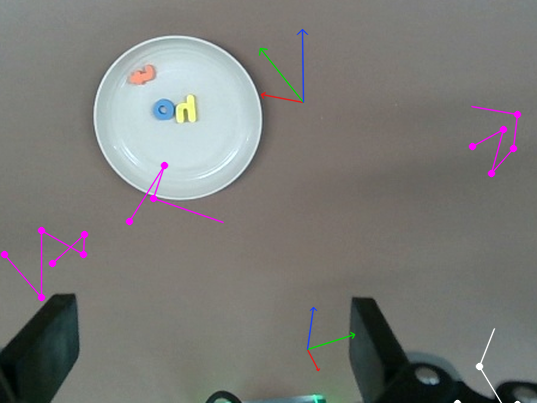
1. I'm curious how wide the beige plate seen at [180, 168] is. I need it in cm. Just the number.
20.0
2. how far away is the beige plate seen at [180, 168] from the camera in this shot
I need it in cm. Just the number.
58.5
